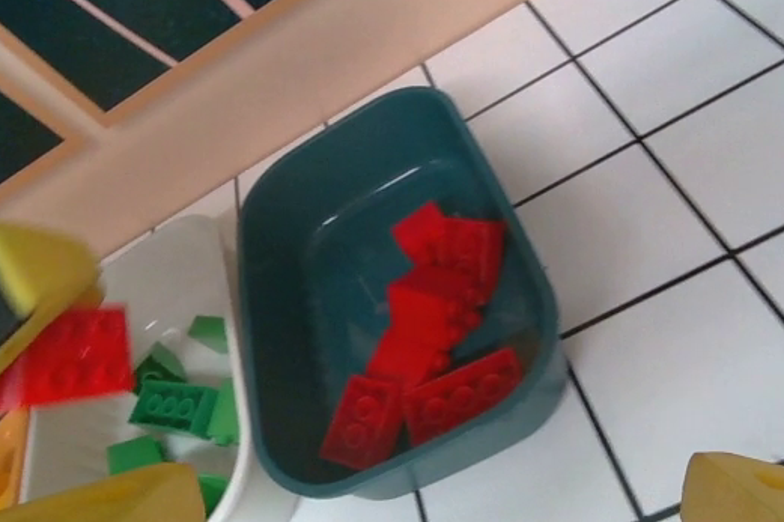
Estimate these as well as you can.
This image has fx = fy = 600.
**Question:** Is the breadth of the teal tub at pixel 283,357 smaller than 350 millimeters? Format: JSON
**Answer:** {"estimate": true}

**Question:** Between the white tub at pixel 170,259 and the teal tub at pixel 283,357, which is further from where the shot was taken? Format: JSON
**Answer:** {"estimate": "white tub"}

